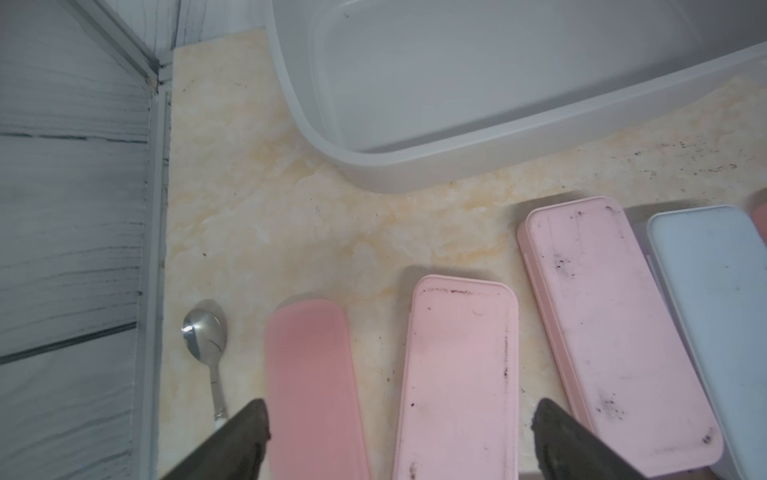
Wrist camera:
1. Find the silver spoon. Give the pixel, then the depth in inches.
x=205, y=333, 9.5 in
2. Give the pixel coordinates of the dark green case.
I can't spot any dark green case.
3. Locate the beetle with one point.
I can't find the beetle in this picture.
